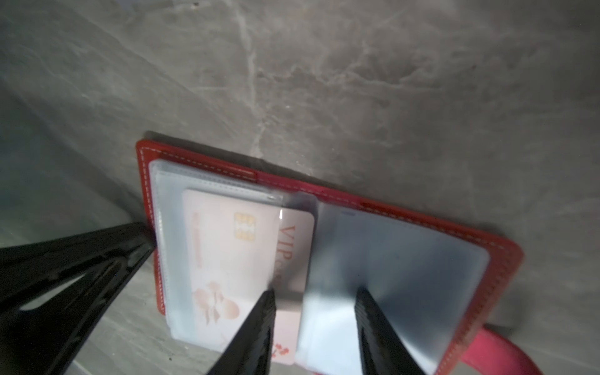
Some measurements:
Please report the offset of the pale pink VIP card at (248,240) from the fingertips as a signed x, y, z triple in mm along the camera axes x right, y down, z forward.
(-26, -27, -3)
